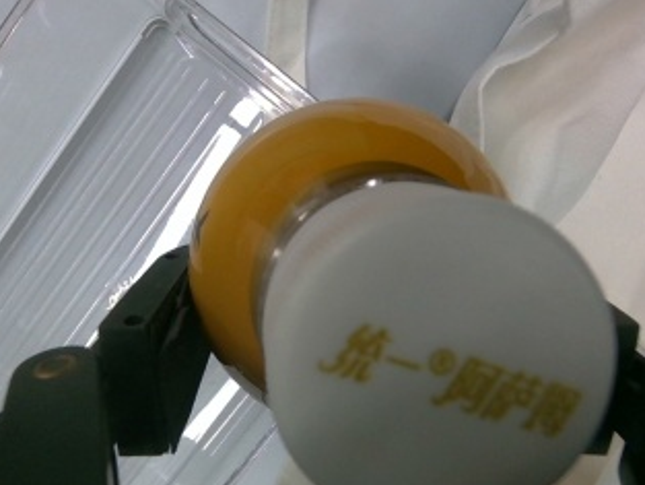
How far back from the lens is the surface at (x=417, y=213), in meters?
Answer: 0.050 m
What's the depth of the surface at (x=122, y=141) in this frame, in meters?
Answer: 0.221 m
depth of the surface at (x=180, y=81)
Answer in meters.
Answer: 0.219 m
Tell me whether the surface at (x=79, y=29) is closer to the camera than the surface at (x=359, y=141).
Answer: no
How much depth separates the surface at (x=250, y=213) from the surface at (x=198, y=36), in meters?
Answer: 0.141 m
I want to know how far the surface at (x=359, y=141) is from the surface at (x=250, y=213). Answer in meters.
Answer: 0.022 m
